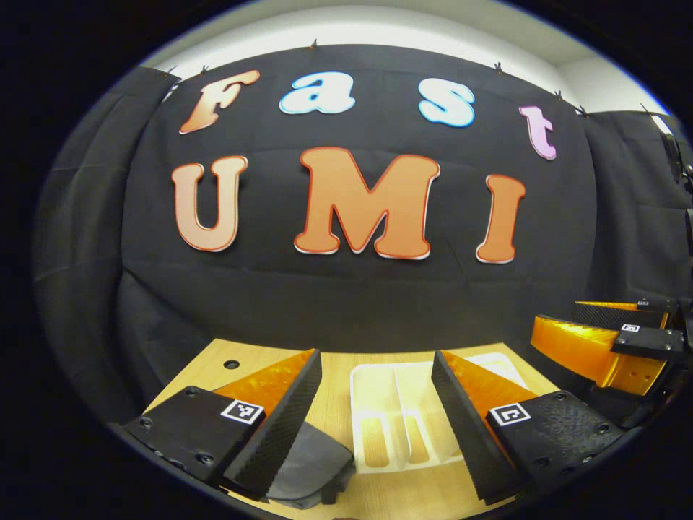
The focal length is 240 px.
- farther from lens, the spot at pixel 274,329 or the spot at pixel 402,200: The spot at pixel 274,329.
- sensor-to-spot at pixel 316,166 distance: 0.486 meters.
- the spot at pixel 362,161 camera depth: 0.485 meters.
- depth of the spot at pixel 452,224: 0.524 meters.
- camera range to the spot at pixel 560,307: 0.539 meters.
